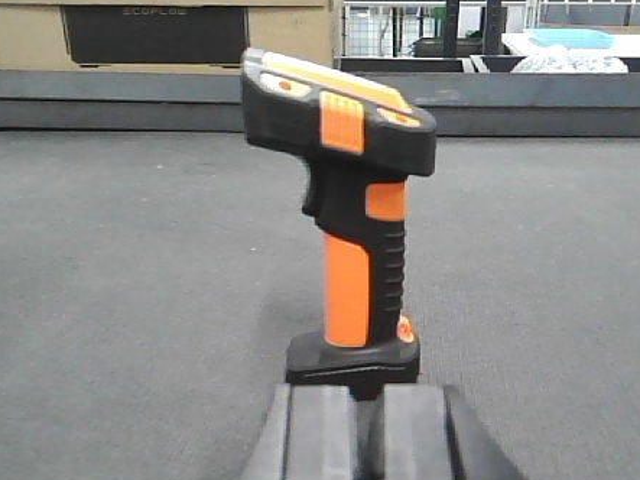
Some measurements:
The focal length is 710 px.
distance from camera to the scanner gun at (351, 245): 0.37 metres
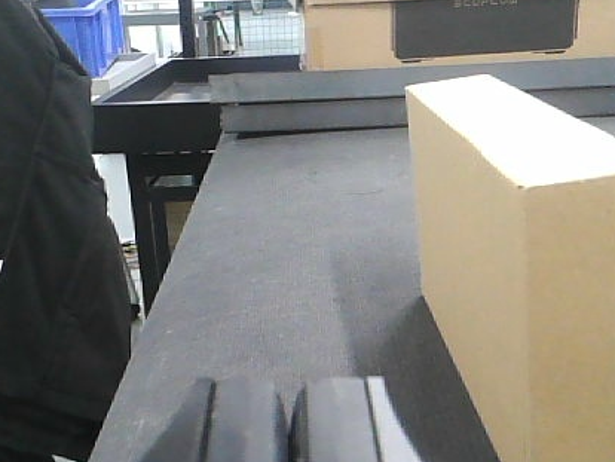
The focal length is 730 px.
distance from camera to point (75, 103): 0.90 metres
